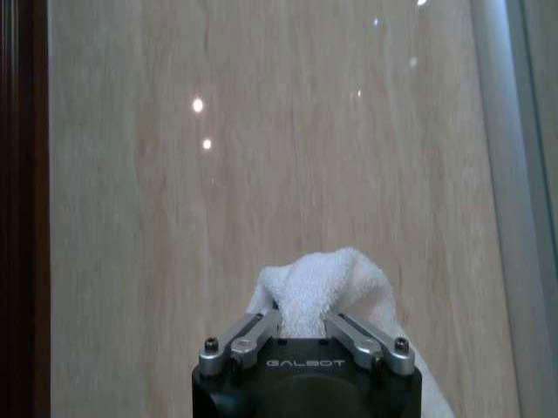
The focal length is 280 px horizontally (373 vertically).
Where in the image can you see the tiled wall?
[261,158]

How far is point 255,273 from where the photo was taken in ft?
0.964

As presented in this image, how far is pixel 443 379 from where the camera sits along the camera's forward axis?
0.301 m
